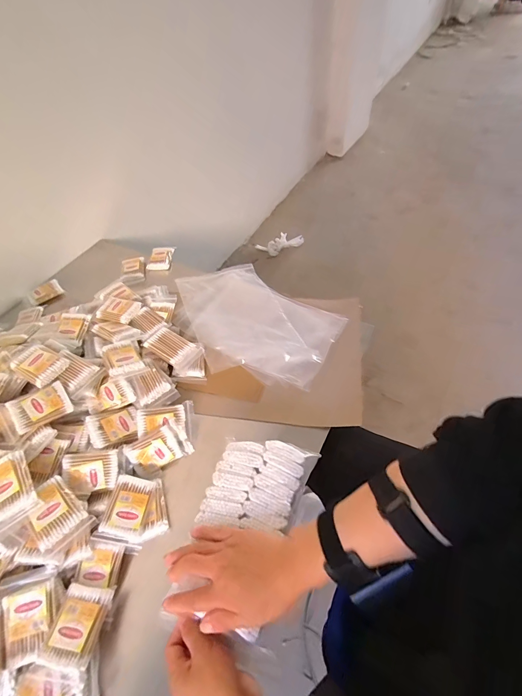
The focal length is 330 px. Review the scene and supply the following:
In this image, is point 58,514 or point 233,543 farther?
point 58,514

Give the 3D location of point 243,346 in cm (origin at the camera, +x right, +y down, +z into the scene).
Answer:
(-3.4, -0.4, 63.8)

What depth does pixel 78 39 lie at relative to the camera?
1359 millimetres

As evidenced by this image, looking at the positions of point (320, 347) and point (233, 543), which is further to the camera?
point (320, 347)

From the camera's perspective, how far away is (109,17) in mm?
1280

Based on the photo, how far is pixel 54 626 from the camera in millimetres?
374

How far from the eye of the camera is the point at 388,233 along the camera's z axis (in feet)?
5.75

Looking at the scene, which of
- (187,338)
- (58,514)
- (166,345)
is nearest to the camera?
(58,514)

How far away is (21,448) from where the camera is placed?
1.494ft

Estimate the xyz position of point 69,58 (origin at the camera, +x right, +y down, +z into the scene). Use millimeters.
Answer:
(-832, -1257, 1413)

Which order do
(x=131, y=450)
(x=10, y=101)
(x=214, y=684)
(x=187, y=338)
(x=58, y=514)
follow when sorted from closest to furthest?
(x=214, y=684) < (x=58, y=514) < (x=131, y=450) < (x=187, y=338) < (x=10, y=101)

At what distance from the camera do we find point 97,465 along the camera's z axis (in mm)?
471

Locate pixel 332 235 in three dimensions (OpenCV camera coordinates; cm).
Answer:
(37.2, -58.5, 169.3)

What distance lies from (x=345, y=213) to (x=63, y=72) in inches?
58.63

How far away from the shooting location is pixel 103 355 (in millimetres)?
565

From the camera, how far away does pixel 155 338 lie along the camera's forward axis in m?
0.61

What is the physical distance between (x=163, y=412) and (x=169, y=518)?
15.7 centimetres

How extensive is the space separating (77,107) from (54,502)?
186.6 centimetres

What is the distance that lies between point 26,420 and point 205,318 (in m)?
0.35

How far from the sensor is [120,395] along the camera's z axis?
0.54m

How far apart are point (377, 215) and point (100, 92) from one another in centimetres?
150.9

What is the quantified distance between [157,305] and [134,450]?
31.6cm

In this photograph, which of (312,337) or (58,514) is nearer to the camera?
(58,514)
